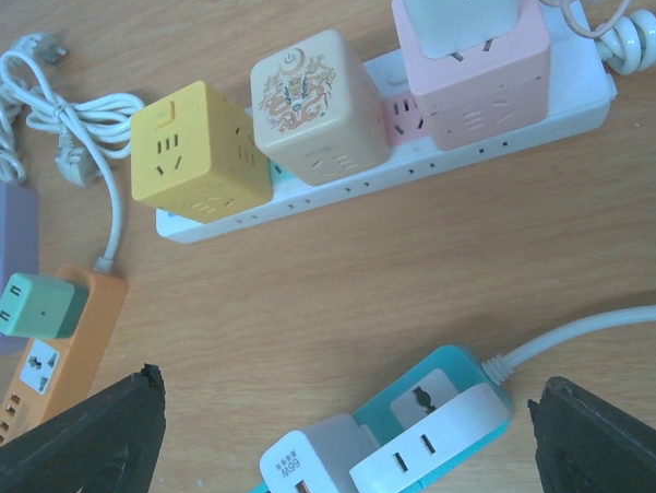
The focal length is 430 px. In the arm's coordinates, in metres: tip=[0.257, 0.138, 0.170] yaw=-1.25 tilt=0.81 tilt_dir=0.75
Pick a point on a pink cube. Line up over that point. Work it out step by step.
Pink cube: pixel (469, 70)
Going straight down, the gripper lands at: (453, 380)
Offset right in the image ≈ 0.025 m
Offset up in the image ≈ 0.127 m
Image right, in the arm's axes = (cos(yaw), sin(yaw)) = (cos(-1.25), sin(-1.25)) = (0.315, -0.949)
Image up, in the arm's axes = (-sin(yaw), cos(yaw)) = (0.949, 0.315)
Move = offset right × image right + offset up × image up = 0.025 × (0.315, -0.949) + 0.127 × (0.949, 0.315) = (0.128, 0.016) m
Goal = tip + move = (0.257, 0.138) + (0.128, 0.016) = (0.385, 0.154) m
Distance to move = √(0.128² + 0.016²) = 0.129 m
Lined up to begin with (within 0.02 m)? 0.129 ≥ 0.02, so no
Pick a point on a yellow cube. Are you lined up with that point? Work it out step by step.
Yellow cube: pixel (202, 152)
Going straight down, the gripper lands at: (453, 380)
Offset right in the image ≈ -0.115 m
Offset up in the image ≈ 0.116 m
Image right, in the arm's axes = (cos(yaw), sin(yaw)) = (cos(-1.25), sin(-1.25)) = (0.315, -0.949)
Image up, in the arm's axes = (-sin(yaw), cos(yaw)) = (0.949, 0.315)
Move = offset right × image right + offset up × image up = -0.115 × (0.315, -0.949) + 0.116 × (0.949, 0.315) = (0.074, 0.146) m
Goal = tip + move = (0.257, 0.138) + (0.074, 0.146) = (0.331, 0.284) m
Distance to move = √(0.074² + 0.146²) = 0.164 m
Lined up (within 0.02 m)? 0.164 ≥ 0.02, so no
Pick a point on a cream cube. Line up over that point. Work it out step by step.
Cream cube: pixel (317, 108)
Going straight down, the gripper lands at: (453, 380)
Offset right in the image ≈ -0.047 m
Offset up in the image ≈ 0.126 m
Image right, in the arm's axes = (cos(yaw), sin(yaw)) = (cos(-1.25), sin(-1.25)) = (0.315, -0.949)
Image up, in the arm's axes = (-sin(yaw), cos(yaw)) = (0.949, 0.315)
Move = offset right × image right + offset up × image up = -0.047 × (0.315, -0.949) + 0.126 × (0.949, 0.315) = (0.105, 0.084) m
Goal = tip + move = (0.257, 0.138) + (0.105, 0.084) = (0.362, 0.222) m
Distance to move = √(0.105² + 0.084²) = 0.134 m
Lined up to begin with (within 0.02 m)? 0.134 ≥ 0.02, so no
